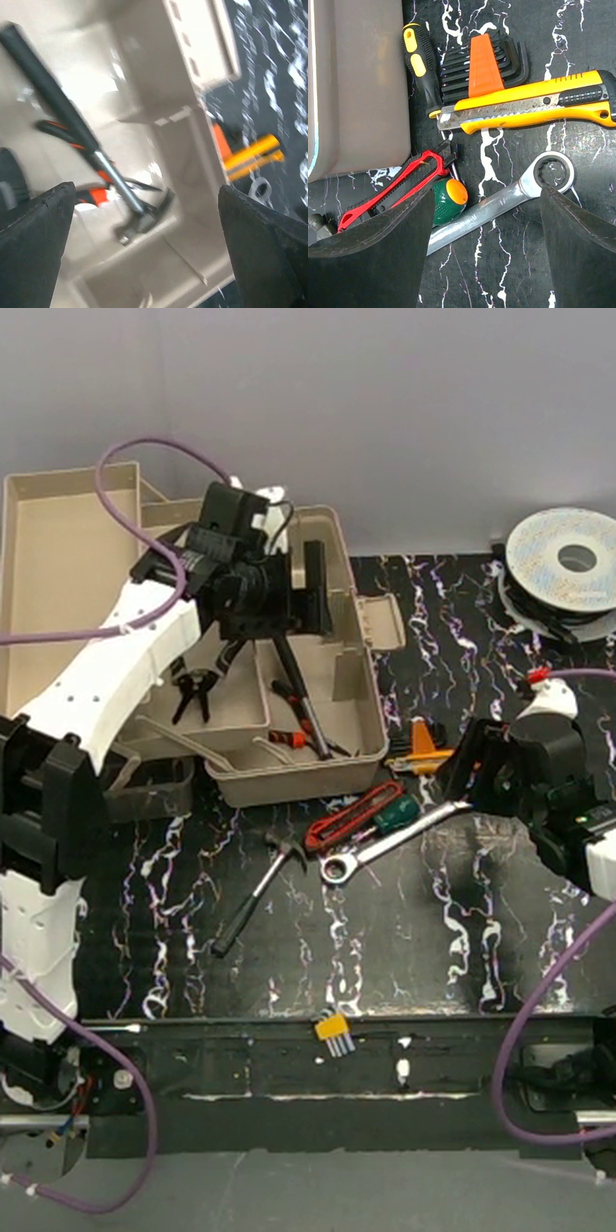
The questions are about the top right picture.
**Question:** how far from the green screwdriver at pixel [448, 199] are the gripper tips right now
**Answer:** 6.7 centimeters

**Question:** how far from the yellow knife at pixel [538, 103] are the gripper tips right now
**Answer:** 8.7 centimeters

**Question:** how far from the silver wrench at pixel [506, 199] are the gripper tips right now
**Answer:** 6.9 centimeters

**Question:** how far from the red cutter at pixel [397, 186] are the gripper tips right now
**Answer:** 12.7 centimeters

